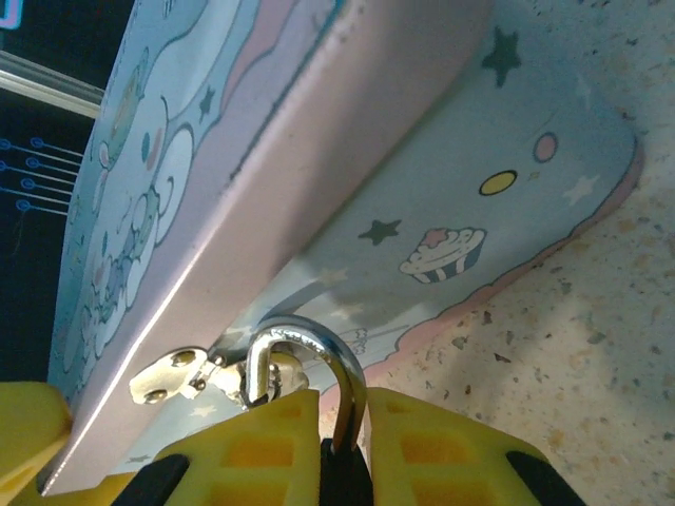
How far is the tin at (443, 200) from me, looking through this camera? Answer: It's roughly 2.6 inches from the lens.
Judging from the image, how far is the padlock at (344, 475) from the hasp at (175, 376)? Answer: Roughly 1.5 inches in a straight line.
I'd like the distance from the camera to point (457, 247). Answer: About 3.1 inches from the camera.
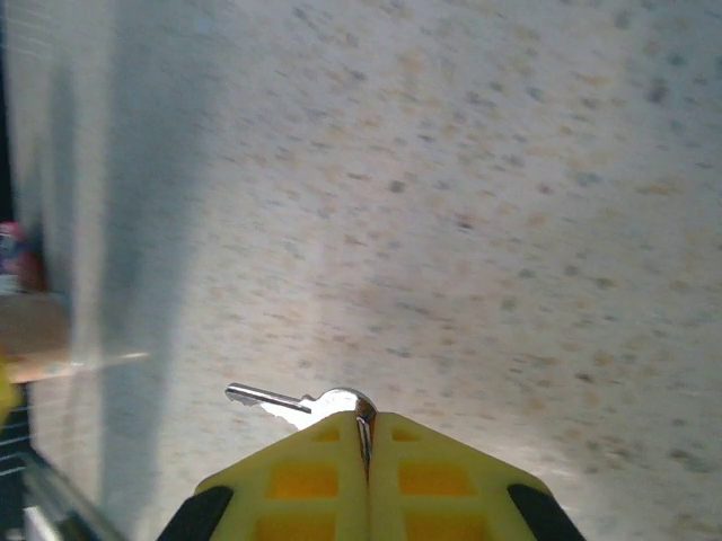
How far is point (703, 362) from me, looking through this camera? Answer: It's roughly 3.0 inches from the lens.
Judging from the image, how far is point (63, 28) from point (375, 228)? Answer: Roughly 14.3 inches in a straight line.
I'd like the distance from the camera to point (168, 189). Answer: About 8.9 inches from the camera.
